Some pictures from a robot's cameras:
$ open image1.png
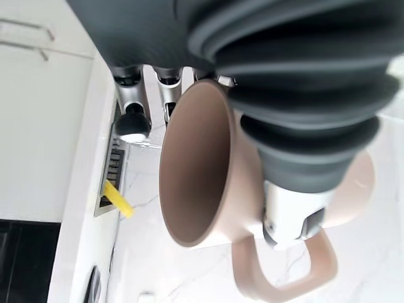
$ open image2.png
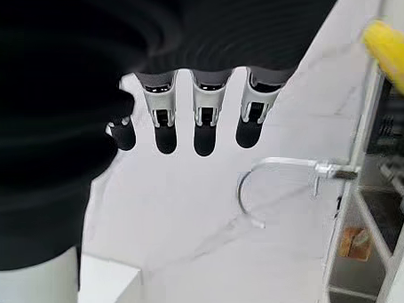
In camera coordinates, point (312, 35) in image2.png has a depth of 8.7 centimeters.
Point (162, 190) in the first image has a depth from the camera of 13.6 centimeters.
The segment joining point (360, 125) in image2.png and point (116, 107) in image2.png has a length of 85.5 centimeters.
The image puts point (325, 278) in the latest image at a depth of 90.2 centimeters.
